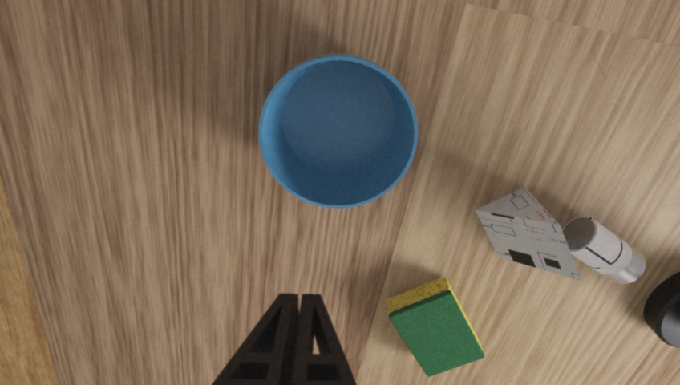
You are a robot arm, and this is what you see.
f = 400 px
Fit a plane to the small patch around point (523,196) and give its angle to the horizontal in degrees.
About 90°
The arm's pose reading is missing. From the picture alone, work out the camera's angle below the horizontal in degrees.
About 63°
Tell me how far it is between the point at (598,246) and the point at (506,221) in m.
About 0.074 m
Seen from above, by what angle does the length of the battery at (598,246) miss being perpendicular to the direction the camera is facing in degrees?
About 34°
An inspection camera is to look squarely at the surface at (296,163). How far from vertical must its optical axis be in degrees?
About 68°
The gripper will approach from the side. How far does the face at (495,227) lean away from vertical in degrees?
About 36°
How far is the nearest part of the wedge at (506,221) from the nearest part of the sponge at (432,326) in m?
About 0.050 m
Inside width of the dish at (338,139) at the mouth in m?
About 0.099 m
